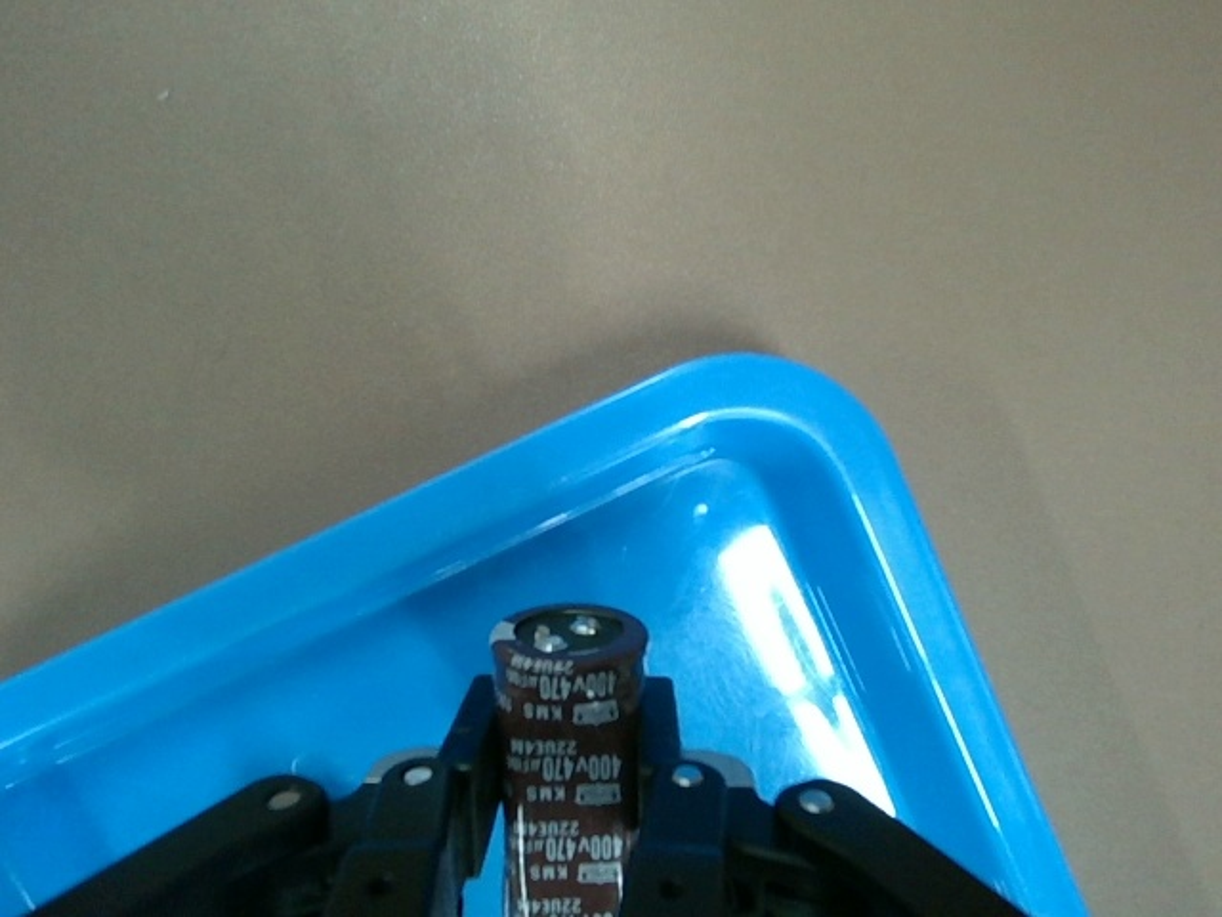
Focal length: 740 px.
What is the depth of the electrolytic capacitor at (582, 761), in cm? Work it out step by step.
Physical size ≈ 2.3 cm
Edge pixels: (505, 761), (636, 761)
Apparent size = 636 − 505 = 131 px
Depth = focal length × physical size / apparent size = 740 × 2.3 / 131 = 13.0 cm
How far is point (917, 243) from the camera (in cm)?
18.2
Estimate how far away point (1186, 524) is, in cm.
19.1
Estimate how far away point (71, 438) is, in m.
0.178
